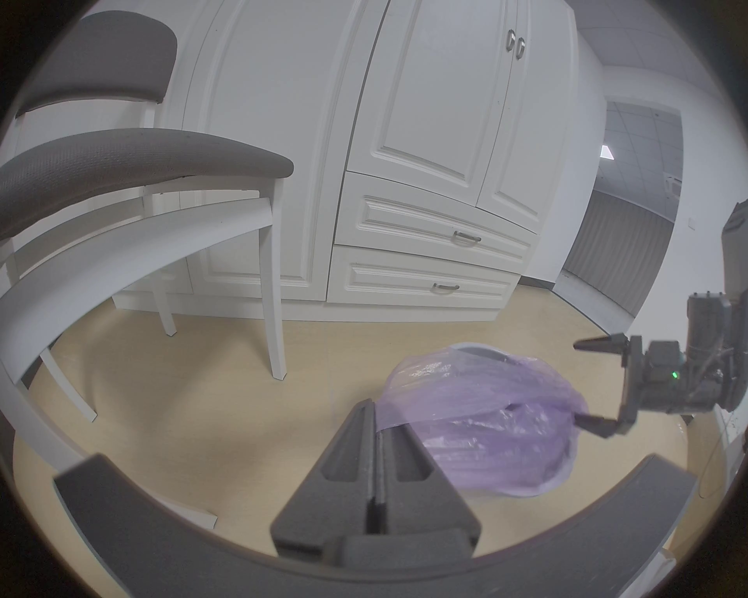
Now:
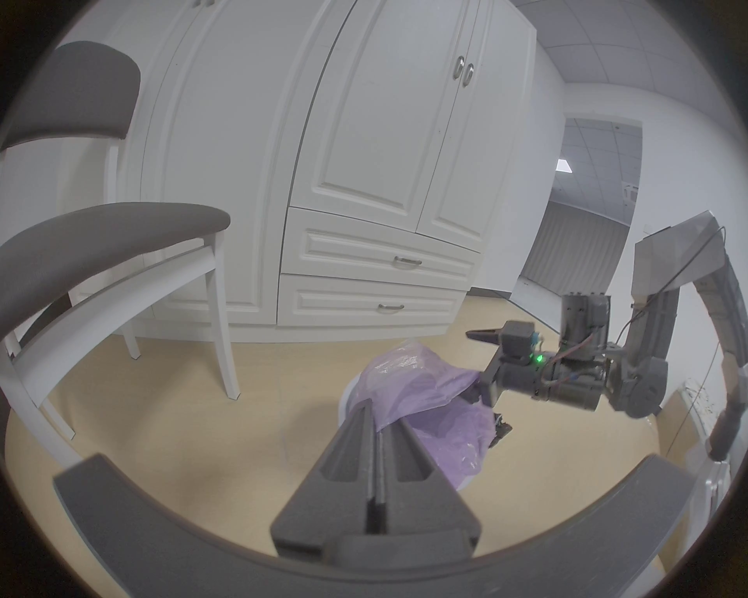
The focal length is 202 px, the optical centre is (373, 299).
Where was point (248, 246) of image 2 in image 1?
[300, 214]
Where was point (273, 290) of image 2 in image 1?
[324, 263]
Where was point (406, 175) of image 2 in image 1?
[467, 144]
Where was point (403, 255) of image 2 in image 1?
[462, 230]
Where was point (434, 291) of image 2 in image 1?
[489, 273]
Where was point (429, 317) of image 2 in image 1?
[481, 301]
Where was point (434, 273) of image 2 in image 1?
[492, 252]
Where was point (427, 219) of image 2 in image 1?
[487, 193]
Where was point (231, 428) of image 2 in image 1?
[276, 411]
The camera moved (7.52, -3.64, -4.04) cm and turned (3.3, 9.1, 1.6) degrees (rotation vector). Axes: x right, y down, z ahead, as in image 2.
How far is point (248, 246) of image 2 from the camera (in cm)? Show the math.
Same point in image 1: (300, 214)
Lens distortion: too large to triangulate
Depth ~ 46.5 cm
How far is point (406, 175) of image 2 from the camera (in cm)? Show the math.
Same point in image 1: (467, 144)
Lens distortion: too large to triangulate
Depth ~ 53.6 cm
